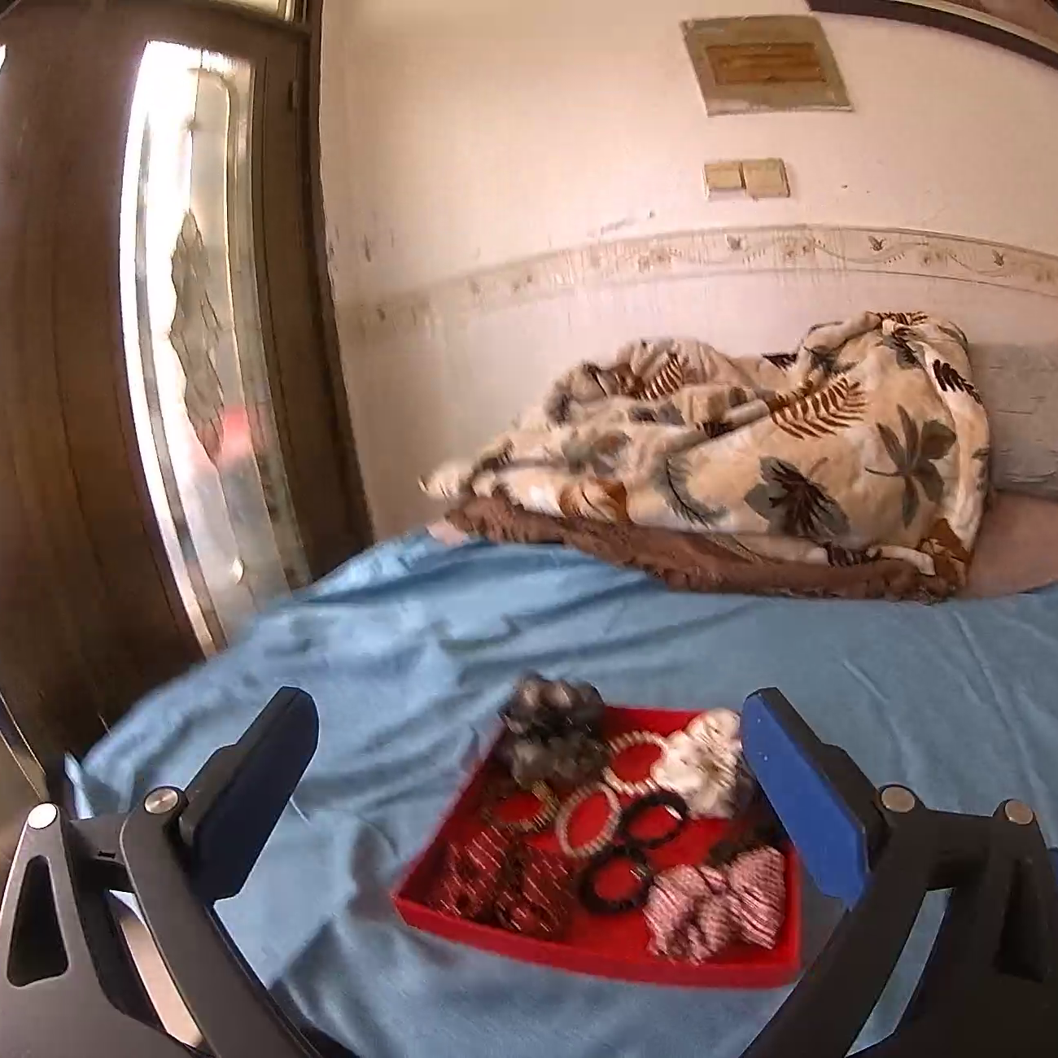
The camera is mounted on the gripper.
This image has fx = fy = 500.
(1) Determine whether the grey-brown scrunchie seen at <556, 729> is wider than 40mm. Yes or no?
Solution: Yes
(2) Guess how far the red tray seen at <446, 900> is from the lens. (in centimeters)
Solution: 23.9cm
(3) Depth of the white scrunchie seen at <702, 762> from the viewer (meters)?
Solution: 0.335m
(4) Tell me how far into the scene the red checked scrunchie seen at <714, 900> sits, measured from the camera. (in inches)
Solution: 8.6in
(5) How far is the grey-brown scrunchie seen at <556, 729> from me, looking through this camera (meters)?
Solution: 0.380m
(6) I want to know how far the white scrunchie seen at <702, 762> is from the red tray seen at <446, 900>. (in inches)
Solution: 8.2in
